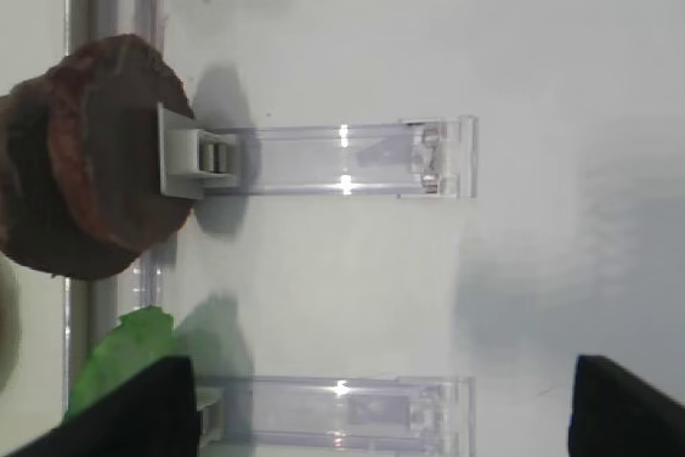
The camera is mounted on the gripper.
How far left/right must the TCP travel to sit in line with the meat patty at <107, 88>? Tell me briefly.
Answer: For the meat patty at <107, 88>: 10.4 cm to the left.
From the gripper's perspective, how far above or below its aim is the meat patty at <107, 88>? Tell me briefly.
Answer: Offset is 5.0 cm up.
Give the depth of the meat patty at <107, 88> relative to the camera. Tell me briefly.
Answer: It's 22.6 cm away.
